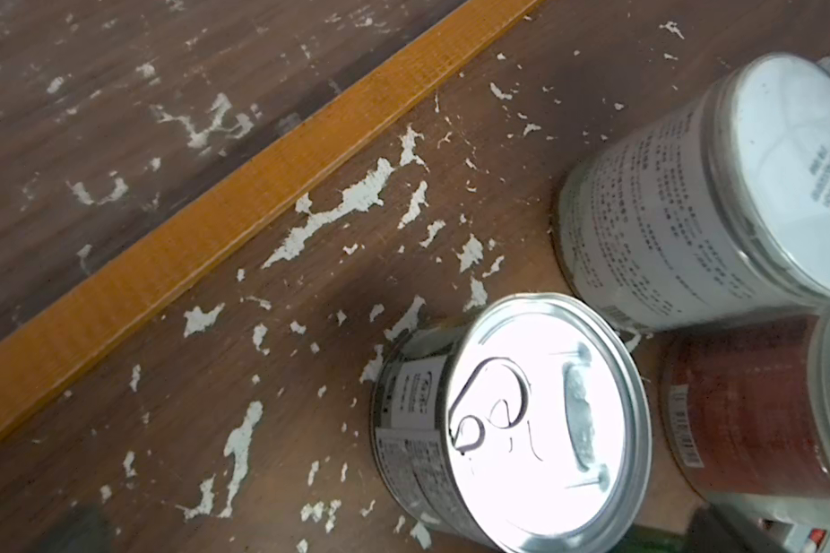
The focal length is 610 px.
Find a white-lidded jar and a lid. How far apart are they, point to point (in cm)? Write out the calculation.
White-lidded jar: at (733, 214), depth ≈ 20.0 cm
Lid: at (548, 427), depth ≈ 18.4 cm
Offset across the image ≈ 8.9 cm
Depth offset = 20.0 − 18.4 = 1.6 cm
Total distance = √(offset across the image² + depth offset²) = √(8.9² + 1.6²) = 9.0 cm
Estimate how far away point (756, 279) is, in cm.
20.6
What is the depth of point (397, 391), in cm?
20.7
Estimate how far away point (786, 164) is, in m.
0.203
